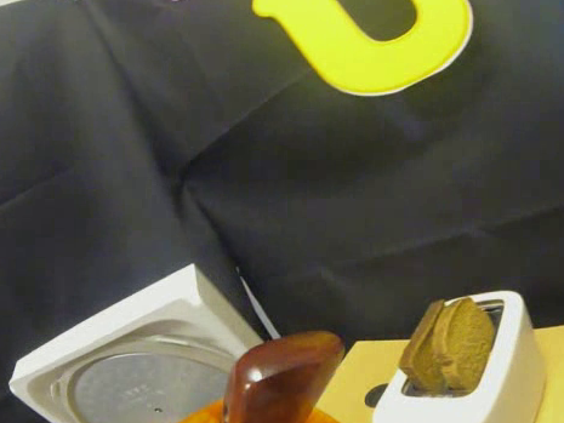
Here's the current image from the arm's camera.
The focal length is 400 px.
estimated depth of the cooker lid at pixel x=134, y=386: 28.2 centimeters
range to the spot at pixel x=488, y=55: 44.0 centimeters
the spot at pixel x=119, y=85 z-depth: 94.7 centimeters
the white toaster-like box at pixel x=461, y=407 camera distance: 27.6 centimeters
